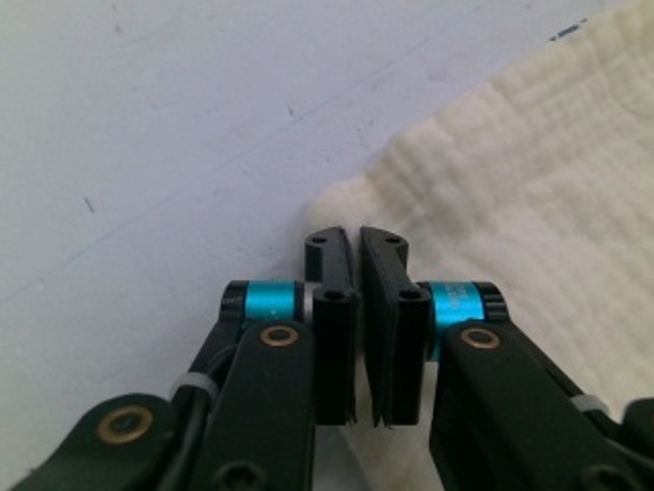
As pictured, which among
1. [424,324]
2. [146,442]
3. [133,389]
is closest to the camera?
[146,442]

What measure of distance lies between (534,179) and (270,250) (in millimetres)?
79

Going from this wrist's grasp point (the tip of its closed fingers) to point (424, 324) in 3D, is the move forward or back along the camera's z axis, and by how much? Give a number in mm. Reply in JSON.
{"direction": "back", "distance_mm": 37}

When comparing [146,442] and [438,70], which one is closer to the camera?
[146,442]

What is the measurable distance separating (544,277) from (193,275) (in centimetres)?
9.1

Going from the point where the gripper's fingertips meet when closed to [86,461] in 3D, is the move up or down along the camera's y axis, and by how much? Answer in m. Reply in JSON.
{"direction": "down", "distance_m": 0.017}

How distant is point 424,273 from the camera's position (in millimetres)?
100

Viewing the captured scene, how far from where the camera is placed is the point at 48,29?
15.2cm

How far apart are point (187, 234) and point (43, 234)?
0.129 ft

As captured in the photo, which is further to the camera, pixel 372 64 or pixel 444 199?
pixel 372 64

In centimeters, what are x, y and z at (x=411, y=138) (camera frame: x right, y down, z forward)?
(2.5, -3.2, 13.2)

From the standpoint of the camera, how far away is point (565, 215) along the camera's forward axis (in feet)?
0.413

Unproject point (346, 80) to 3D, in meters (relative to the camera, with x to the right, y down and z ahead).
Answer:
(0.006, -0.054, 0.145)

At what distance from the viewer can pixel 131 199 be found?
12.3cm

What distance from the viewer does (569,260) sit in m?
0.119

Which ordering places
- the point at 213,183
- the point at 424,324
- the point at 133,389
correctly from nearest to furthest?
1. the point at 424,324
2. the point at 133,389
3. the point at 213,183

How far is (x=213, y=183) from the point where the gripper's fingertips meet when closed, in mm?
47

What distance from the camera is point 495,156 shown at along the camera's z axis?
13.1cm

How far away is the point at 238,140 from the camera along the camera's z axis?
0.437 feet

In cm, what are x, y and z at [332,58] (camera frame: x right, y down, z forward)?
(0.2, -6.3, 15.0)

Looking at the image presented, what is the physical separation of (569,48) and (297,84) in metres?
0.090

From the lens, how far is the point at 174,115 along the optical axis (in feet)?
0.449

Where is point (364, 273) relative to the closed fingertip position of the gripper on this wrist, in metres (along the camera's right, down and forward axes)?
(0.003, -0.002, -0.019)

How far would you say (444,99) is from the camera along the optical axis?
0.470 feet

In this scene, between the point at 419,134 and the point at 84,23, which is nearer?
the point at 419,134

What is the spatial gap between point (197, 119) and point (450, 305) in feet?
0.321

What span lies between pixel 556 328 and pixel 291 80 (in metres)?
0.106
